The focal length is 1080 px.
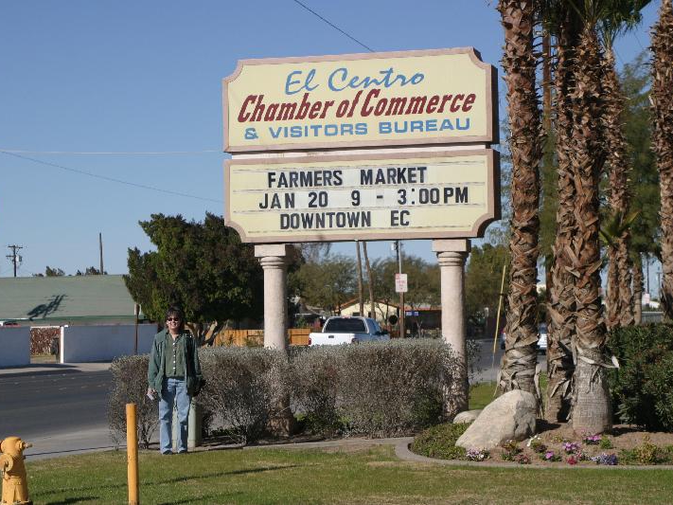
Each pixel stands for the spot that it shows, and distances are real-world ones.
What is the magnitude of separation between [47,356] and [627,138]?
3910cm

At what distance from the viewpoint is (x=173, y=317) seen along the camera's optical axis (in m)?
13.2

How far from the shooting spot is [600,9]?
13774mm

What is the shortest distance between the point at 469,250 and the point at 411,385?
237 cm

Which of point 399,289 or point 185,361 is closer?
point 185,361

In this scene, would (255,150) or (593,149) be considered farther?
(255,150)

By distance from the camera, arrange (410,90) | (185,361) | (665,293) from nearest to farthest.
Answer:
(185,361) → (410,90) → (665,293)

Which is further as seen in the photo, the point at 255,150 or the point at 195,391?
the point at 255,150

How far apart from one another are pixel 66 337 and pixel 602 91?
41.9 metres

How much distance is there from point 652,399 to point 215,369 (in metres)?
5.50

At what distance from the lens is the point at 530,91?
562 inches

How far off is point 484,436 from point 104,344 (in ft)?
148

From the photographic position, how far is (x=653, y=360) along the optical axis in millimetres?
13975

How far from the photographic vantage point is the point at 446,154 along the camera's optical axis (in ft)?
50.6

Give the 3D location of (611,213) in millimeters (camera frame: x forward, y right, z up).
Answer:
(24127, 6176, 870)

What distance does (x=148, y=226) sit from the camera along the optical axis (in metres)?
51.8

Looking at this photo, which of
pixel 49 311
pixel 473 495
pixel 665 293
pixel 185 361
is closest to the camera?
pixel 473 495

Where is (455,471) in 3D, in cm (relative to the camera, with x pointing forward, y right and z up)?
(1068, 118, -217)

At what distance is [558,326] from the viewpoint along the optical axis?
1496cm

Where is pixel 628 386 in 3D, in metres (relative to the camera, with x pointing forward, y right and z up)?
(13.64, 3.71, -1.69)

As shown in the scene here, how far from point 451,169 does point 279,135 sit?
2.57 metres

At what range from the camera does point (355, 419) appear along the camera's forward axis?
47.0 ft

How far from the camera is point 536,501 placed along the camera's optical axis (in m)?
8.84
